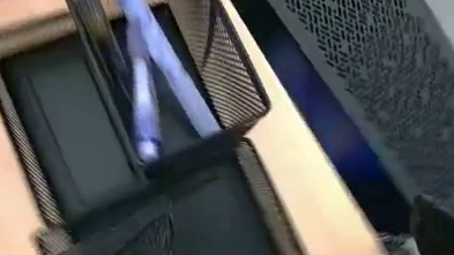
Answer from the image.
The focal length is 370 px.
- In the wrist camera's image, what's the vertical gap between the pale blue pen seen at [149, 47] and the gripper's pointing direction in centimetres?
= 3.9 up
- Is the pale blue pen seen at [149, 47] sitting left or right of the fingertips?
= left
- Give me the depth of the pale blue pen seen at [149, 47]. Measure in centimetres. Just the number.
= 16.5
